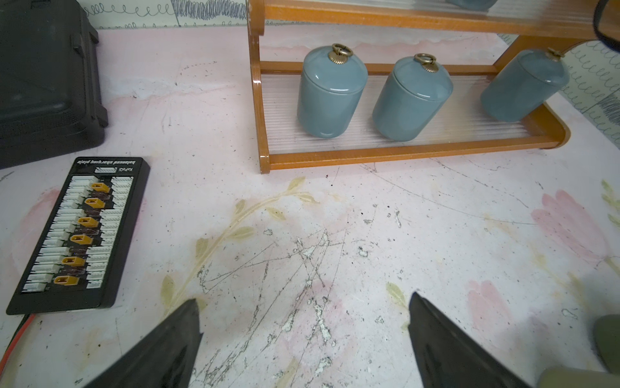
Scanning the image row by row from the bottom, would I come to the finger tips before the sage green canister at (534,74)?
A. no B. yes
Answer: B. yes
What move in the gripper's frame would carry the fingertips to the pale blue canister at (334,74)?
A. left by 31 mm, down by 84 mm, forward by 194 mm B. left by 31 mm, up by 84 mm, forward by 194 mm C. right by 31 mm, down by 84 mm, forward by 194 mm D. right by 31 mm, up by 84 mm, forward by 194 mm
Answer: D. right by 31 mm, up by 84 mm, forward by 194 mm
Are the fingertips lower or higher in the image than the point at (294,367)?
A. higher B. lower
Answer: A. higher
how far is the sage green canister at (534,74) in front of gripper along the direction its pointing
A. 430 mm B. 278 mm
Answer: B. 278 mm
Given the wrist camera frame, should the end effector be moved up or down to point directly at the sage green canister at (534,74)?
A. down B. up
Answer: B. up
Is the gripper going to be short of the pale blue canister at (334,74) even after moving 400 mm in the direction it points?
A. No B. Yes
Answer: A. No
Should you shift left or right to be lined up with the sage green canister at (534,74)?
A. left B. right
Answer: B. right
